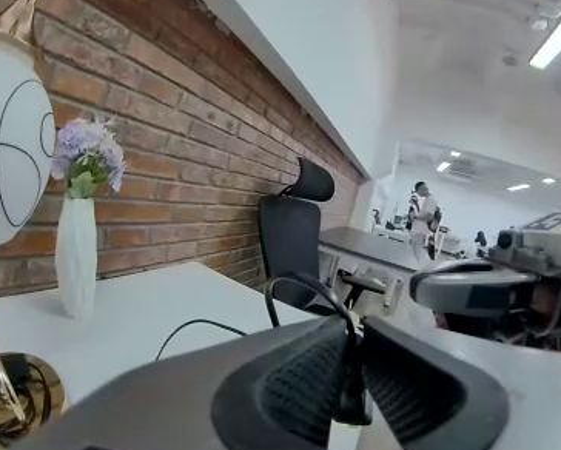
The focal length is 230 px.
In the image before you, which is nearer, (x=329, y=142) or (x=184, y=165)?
(x=184, y=165)

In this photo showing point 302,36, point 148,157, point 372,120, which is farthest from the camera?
point 372,120

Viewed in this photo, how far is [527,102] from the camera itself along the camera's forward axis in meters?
1.65

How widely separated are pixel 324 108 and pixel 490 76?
2.82 meters

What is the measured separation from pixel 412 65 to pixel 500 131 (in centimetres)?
152.2

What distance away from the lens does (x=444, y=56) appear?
186.6 centimetres

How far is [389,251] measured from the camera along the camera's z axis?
1.60m

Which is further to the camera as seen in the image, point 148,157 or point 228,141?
point 228,141

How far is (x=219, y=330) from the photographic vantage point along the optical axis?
48.0cm

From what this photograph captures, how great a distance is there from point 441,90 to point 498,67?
803 millimetres

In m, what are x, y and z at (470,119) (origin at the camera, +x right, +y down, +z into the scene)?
(2.354, -1.363, 2.112)

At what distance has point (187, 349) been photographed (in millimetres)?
410

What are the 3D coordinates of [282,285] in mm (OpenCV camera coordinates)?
(4, 250, 975)

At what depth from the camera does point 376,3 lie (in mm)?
1048

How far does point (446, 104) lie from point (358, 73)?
6.721 feet

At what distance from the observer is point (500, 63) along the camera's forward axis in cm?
147.7

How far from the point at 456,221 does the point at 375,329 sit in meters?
5.07

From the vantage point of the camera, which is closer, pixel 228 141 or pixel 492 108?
pixel 228 141

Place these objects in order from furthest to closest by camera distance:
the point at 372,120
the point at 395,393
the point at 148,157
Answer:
the point at 372,120
the point at 148,157
the point at 395,393

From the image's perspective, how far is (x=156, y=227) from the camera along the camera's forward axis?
2.082ft

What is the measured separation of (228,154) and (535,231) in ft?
2.64

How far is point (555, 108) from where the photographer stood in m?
1.43

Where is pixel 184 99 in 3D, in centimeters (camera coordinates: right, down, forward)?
(-26.5, -31.3, 57.1)
